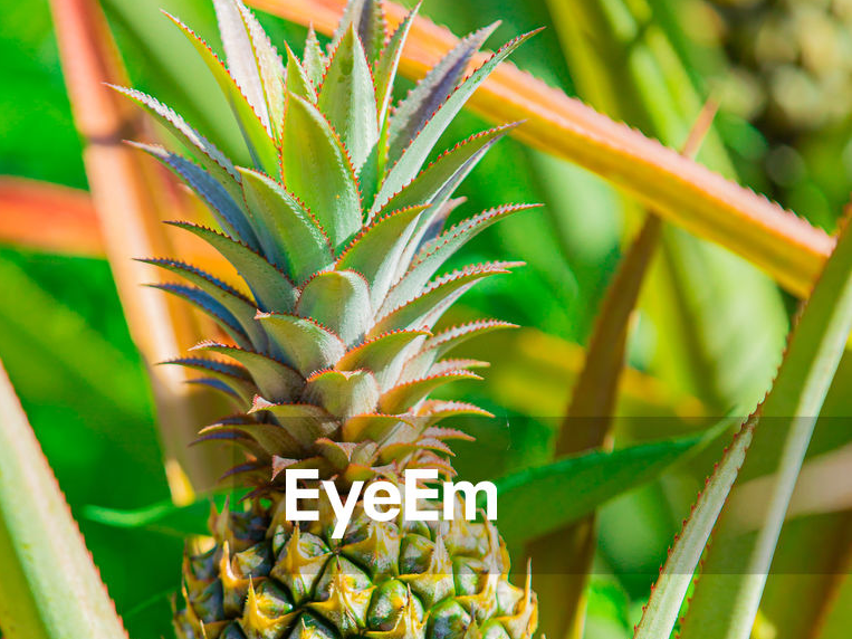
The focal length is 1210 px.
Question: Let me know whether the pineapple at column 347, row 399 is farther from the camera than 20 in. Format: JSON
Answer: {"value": false}

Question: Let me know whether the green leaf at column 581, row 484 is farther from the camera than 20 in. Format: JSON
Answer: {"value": false}

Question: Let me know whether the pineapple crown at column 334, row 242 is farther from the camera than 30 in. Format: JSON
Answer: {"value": false}

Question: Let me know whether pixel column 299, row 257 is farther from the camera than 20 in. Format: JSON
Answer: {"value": false}

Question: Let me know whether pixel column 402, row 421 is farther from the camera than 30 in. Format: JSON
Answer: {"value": false}

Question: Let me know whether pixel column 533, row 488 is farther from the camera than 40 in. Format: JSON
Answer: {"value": false}

